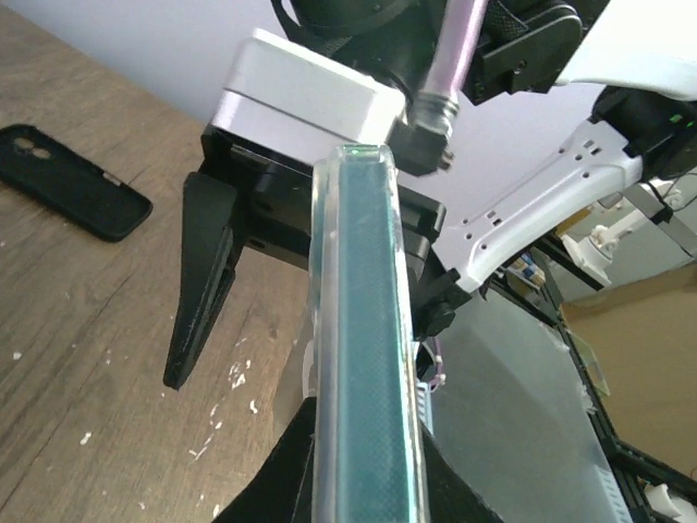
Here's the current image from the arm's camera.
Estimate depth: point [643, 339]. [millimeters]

The depth is 3093 mm.

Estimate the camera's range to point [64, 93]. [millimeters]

Looks like 510 mm.

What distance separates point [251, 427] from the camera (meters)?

0.369 m from the camera.

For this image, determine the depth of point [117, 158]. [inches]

About 19.3 in from the camera.

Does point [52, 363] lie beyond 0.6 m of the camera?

no

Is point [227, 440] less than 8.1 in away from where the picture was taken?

no

